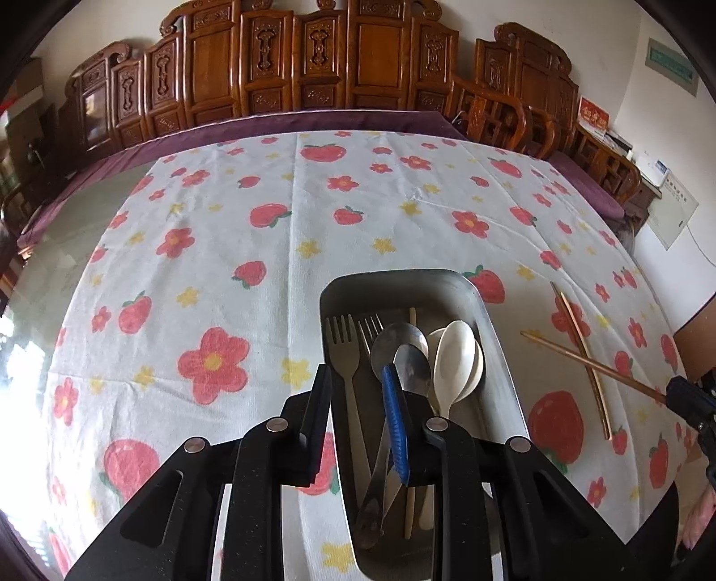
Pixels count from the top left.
[request] Is the point at [232, 118] nearer the camera than the point at [579, 231], or is it the reverse?
[reply] the point at [579, 231]
[request] what depth is the point at [459, 170] at
[reply] 43.0 centimeters
[request] Next: depth of the point at [474, 150] minus depth of the point at [508, 297].
[reply] 23.5 centimeters
